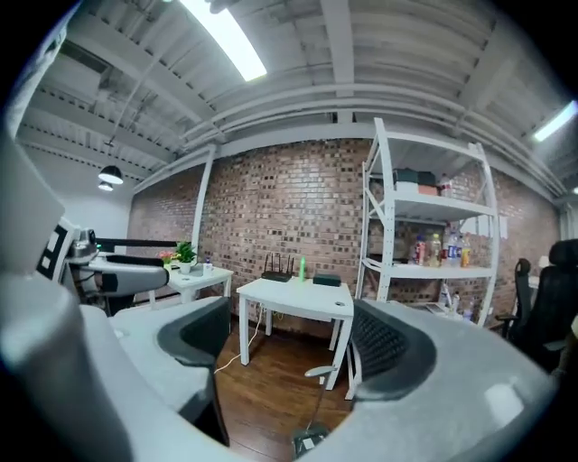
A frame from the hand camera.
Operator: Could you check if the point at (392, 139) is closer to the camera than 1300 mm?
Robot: Yes.
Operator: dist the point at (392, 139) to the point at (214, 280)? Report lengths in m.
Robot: Approx. 1.732 m.
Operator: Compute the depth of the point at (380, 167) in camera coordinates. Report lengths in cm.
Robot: Approx. 106.6 cm.
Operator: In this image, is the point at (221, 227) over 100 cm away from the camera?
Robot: Yes.
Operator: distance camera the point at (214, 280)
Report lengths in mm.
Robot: Approx. 1086 mm.
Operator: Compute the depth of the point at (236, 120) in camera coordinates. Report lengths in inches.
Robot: Approx. 54.7 in.
